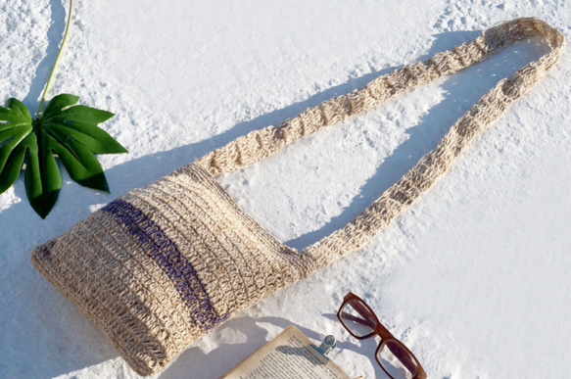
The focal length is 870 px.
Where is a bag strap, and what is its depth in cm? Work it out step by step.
Position in the image: (381, 94)
Endpoints: (214, 173), (563, 41)
Size in pixels = √((563 − 214)² + (173 − 41)²) = 373 px
Actual size ≈ 52.8 cm
Distance = focal length × actual size ÷ size in pixels = 870 × 52.8 ÷ 373 = 123.2 cm
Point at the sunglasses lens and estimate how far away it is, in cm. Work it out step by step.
Position in the image: (357, 318)
Endpoints: (345, 305), (370, 333)
Size in pixels = √((370 − 345)² + (333 − 305)²) = 38 px
Actual size ≈ 4.7 cm
Distance = focal length × actual size ÷ size in pixels = 870 × 4.7 ÷ 38 = 107.6 cm
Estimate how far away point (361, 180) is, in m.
1.20
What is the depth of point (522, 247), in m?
1.16
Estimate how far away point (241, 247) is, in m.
1.04
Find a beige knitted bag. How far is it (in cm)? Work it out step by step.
Position in the image: (219, 246)
Endpoints: (78, 308), (564, 38)
Size in pixels = √((564 − 78)² + (308 − 38)²) = 556 px
Actual size ≈ 65.9 cm
Distance = focal length × actual size ÷ size in pixels = 870 × 65.9 ÷ 556 = 103.1 cm
